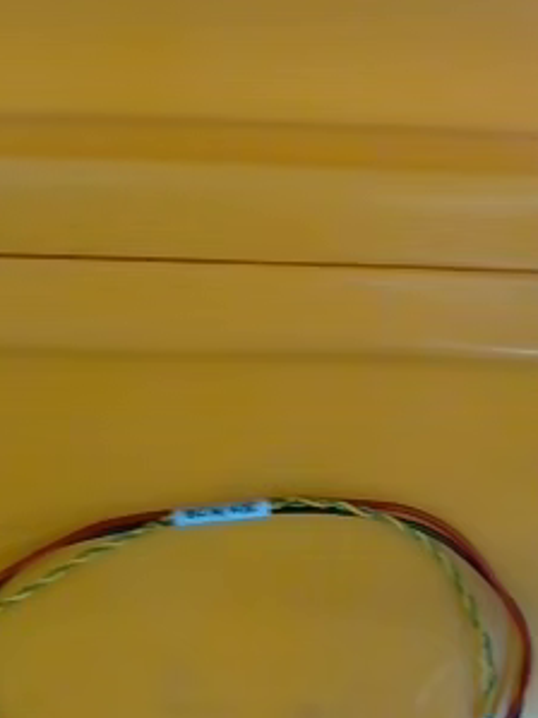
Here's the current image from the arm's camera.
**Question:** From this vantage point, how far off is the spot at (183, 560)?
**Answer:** Looks like 23.5 centimetres.

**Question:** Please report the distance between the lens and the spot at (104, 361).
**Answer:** 22.0 centimetres, roughly.

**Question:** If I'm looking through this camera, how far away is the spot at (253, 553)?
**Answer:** It's roughly 23.7 centimetres from the lens.

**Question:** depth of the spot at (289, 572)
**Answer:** It's about 23.9 centimetres away.

